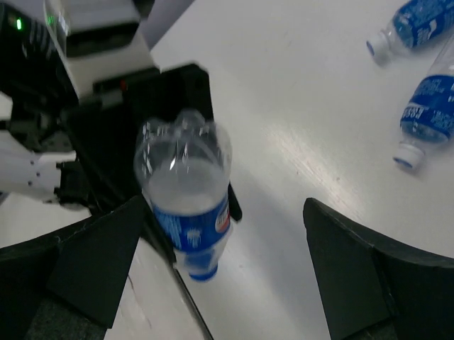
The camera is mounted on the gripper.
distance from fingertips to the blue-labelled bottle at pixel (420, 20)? 15.8 inches
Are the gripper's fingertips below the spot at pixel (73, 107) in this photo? yes
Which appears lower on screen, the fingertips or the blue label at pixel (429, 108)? the fingertips
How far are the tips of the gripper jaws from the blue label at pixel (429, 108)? 12.7 inches
